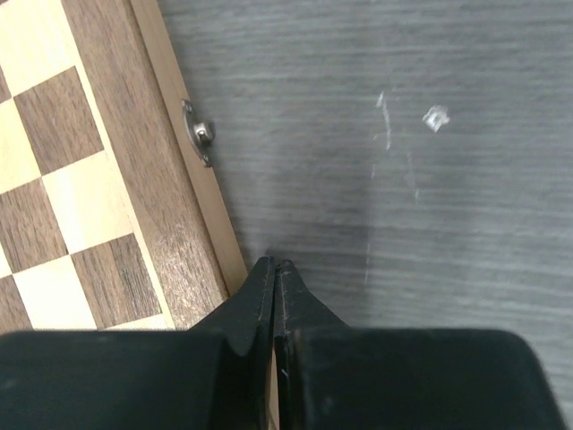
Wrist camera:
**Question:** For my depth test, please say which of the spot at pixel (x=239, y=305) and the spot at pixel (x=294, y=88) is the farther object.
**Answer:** the spot at pixel (x=294, y=88)

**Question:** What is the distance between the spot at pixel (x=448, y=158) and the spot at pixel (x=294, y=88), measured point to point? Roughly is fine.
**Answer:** ~0.06 m

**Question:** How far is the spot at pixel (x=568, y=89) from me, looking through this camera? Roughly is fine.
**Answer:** ~0.12 m

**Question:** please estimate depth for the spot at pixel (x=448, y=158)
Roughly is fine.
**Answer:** ~0.13 m

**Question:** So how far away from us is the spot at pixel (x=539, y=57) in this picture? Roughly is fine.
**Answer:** ~0.12 m

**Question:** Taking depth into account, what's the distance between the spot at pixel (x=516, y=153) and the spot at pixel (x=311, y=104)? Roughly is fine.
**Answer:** ~0.07 m

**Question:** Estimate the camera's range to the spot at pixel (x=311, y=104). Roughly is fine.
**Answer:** ~0.14 m

